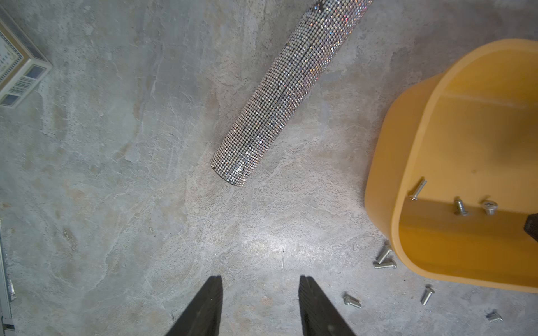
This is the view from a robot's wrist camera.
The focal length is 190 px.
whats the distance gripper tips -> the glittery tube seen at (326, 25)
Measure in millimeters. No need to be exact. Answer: About 165 mm
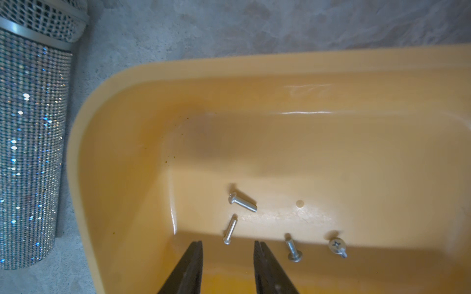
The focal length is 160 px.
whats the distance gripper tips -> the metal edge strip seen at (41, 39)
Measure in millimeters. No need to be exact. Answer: About 152 mm
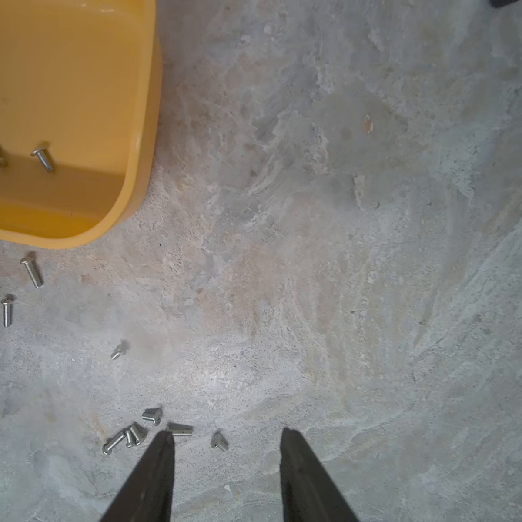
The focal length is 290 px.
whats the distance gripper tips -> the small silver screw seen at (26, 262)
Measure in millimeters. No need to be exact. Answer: About 221 mm
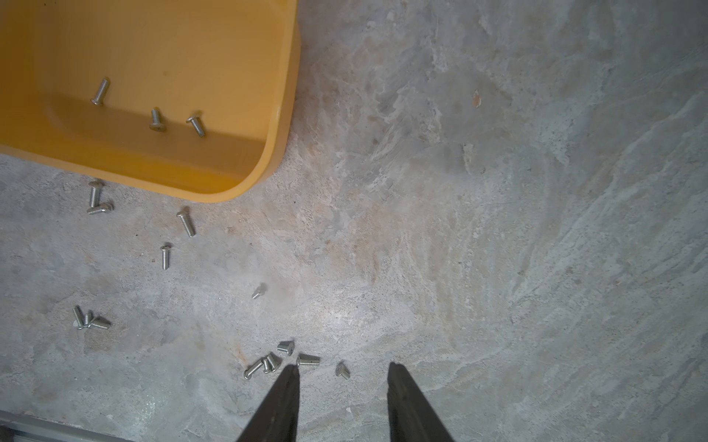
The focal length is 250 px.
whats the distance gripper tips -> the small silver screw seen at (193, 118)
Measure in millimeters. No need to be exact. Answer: About 233 mm
